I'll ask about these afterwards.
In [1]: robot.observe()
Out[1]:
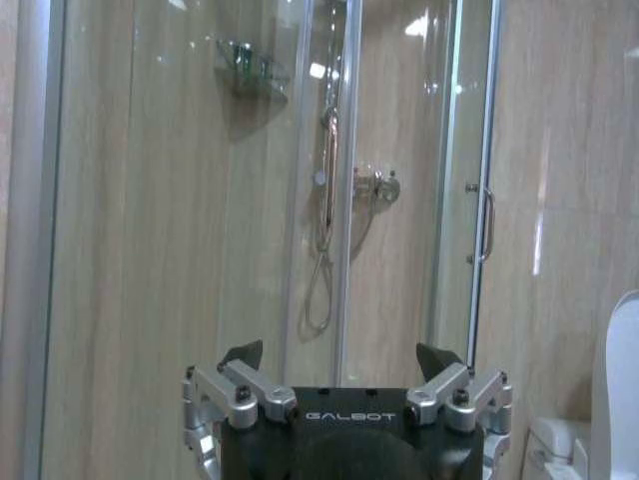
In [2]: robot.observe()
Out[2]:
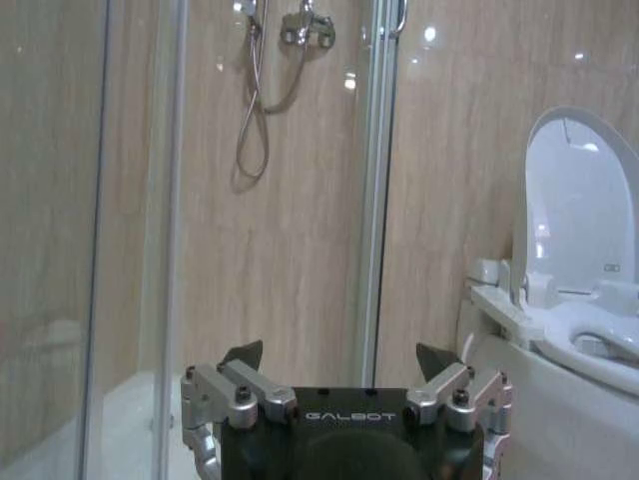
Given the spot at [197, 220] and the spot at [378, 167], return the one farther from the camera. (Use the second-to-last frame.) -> I think the spot at [378, 167].
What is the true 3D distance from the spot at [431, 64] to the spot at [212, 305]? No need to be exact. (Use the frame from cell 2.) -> approx 1.1 m
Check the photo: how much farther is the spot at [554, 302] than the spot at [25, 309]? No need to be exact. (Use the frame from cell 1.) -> The spot at [554, 302] is 0.8 m farther back.
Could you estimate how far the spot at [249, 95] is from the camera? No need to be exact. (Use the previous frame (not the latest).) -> About 1.2 m from the camera.
